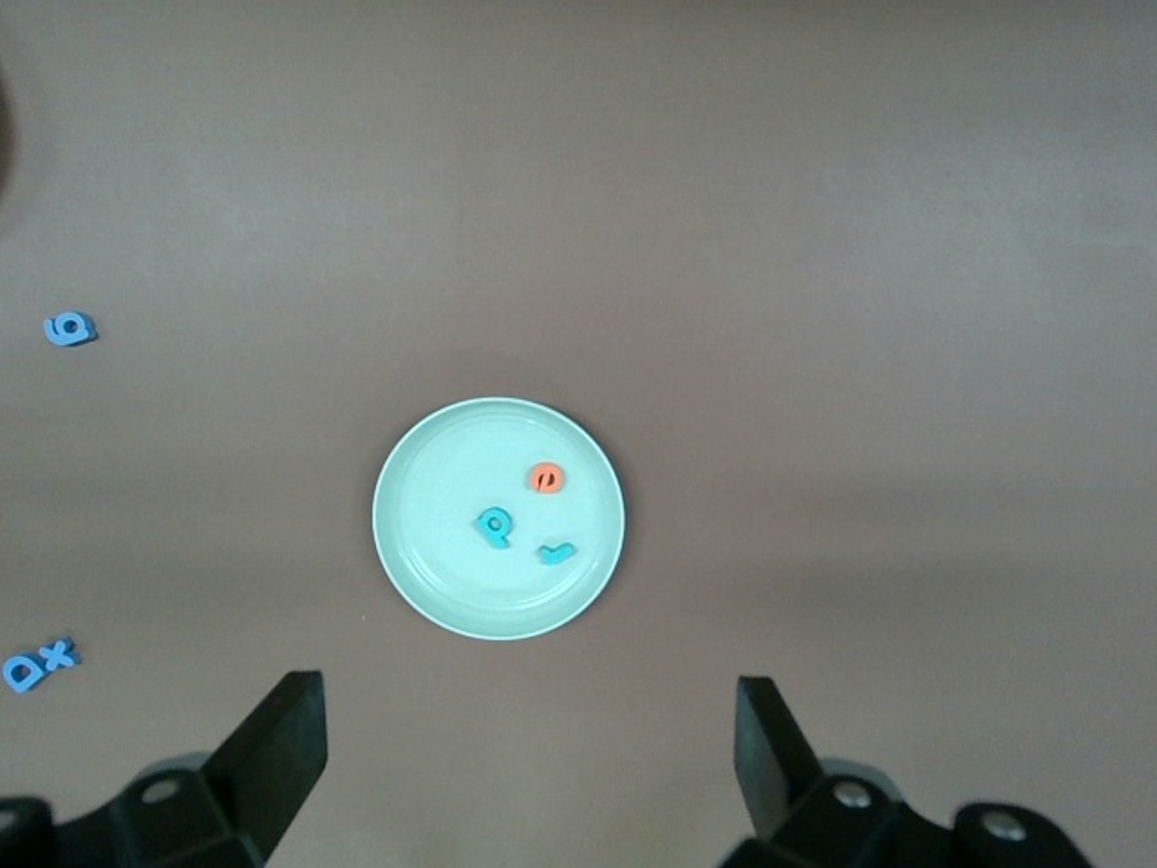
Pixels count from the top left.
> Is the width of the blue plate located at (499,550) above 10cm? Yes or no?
yes
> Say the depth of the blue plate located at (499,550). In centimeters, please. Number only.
57.7
